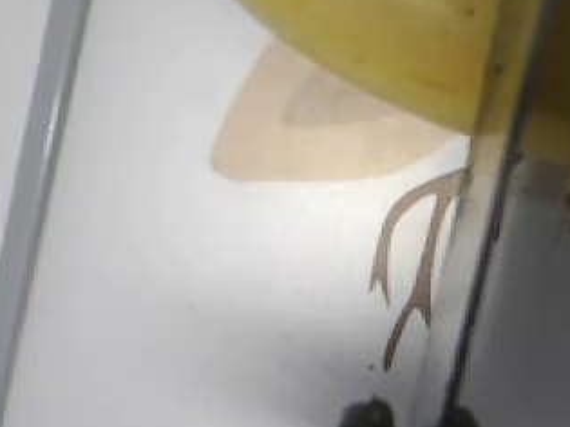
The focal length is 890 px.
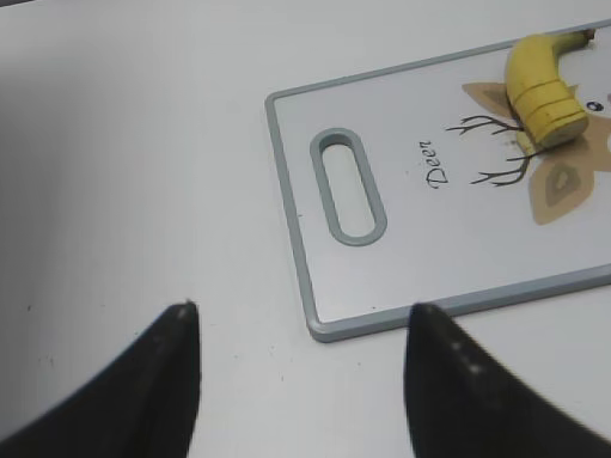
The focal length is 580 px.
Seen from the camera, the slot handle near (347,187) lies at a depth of 425 mm.
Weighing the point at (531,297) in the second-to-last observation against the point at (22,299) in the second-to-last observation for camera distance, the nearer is the point at (531,297) in the second-to-last observation.
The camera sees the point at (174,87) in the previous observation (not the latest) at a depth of 170 mm.
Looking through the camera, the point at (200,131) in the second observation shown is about 474 mm away.
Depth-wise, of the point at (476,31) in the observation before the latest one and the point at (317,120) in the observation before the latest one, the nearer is the point at (476,31) in the observation before the latest one.
